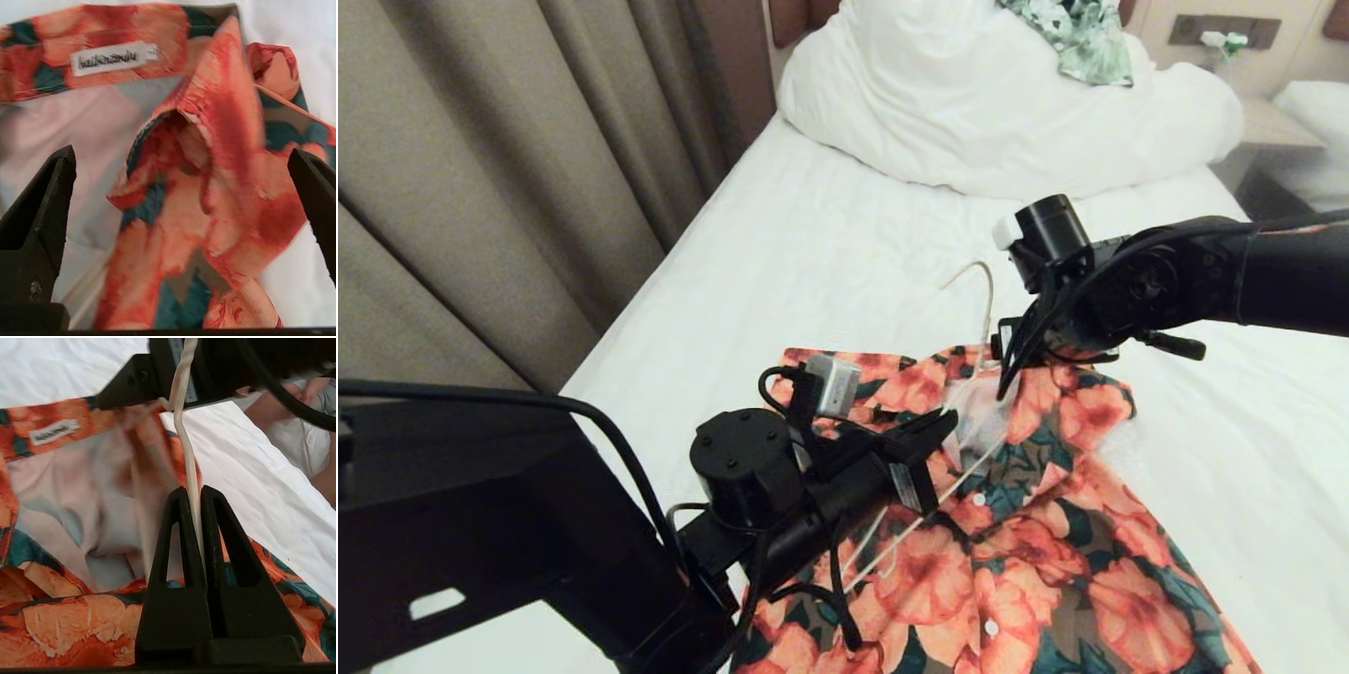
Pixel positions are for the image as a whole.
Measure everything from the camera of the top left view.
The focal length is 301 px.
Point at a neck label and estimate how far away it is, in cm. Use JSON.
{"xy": [109, 57], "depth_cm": 20.5}
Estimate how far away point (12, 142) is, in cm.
20.9
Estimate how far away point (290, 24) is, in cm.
22.2
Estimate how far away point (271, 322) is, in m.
0.23
